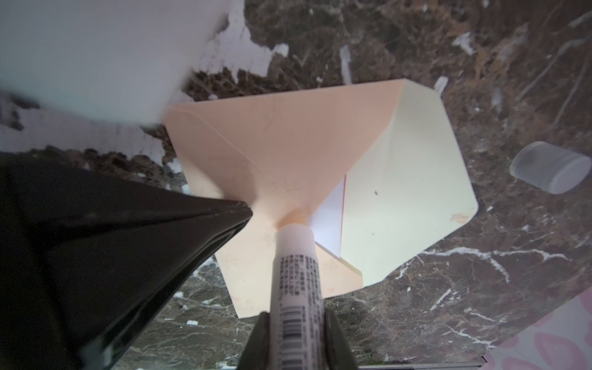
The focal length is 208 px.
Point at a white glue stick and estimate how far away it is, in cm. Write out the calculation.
Pixel: (296, 282)
Opposite edges: (271, 289), (320, 289)
Size in pixels = 320 - 271 = 49 px
Actual size ~ 2.2 cm
Depth = focal length * actual size / size in pixels = 208 * 2.2 / 49 = 9.3 cm
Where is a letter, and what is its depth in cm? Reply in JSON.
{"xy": [330, 224], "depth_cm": 13.9}
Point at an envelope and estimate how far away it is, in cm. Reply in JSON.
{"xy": [282, 143], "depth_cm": 10.5}
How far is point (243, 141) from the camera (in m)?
0.102
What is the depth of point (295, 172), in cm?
11.4
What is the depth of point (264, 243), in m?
0.137
